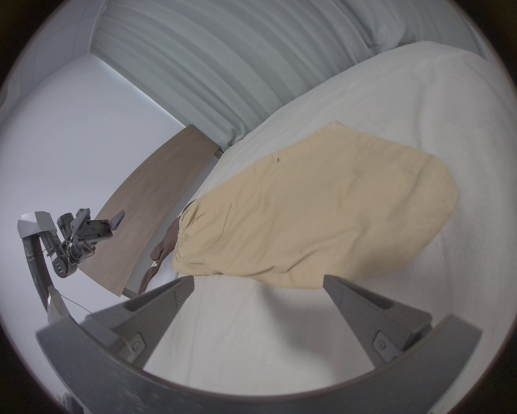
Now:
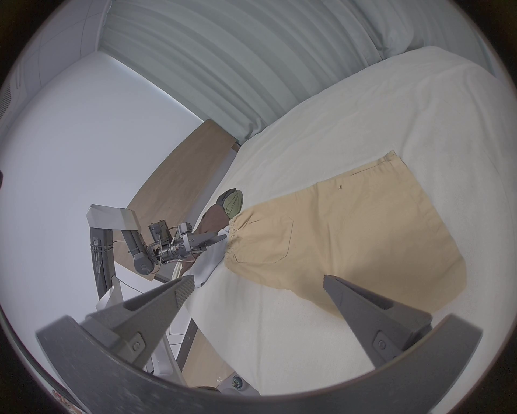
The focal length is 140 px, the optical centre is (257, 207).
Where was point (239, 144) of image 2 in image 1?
[222, 151]
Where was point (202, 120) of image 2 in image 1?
[184, 126]
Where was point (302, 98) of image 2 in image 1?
[287, 101]
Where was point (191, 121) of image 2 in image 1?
[173, 127]
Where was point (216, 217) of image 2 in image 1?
[175, 231]
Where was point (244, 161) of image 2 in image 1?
[220, 168]
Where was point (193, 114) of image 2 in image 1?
[175, 120]
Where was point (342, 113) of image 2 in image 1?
[326, 103]
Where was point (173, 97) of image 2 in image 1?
[156, 101]
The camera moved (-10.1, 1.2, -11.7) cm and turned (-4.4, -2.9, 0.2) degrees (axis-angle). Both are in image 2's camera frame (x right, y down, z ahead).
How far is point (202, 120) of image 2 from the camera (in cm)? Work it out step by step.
Same point in image 1: (184, 126)
Lens distortion: too large to triangulate
Depth by eye ≈ 127.1 cm
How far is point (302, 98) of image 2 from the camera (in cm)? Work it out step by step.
Same point in image 1: (287, 101)
Lens distortion: too large to triangulate
Depth by eye ≈ 91.8 cm
